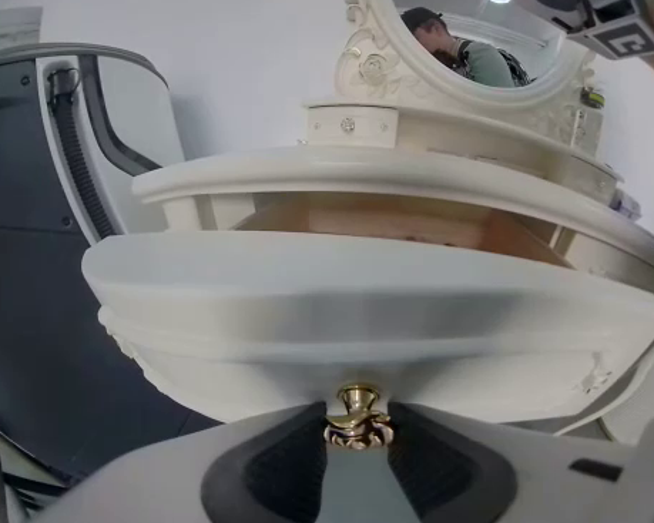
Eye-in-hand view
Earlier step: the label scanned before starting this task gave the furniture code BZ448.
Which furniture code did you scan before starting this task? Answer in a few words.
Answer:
BZ448
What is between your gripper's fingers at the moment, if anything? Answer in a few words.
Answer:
A gold-coloured drawer knob
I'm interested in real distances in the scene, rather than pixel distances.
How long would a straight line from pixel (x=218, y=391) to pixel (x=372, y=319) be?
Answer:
Around 0.097 m.
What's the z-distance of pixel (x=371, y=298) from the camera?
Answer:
It's about 0.069 m away.
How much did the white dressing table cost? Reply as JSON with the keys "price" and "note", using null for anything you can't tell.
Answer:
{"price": null, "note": "The price can't be told from the photo."}
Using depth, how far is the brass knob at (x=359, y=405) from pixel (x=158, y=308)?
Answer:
Just about 0.100 m.
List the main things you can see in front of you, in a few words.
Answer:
White dressing table, drawers, knobs, oval mirror, person's reflection, dark and white machine
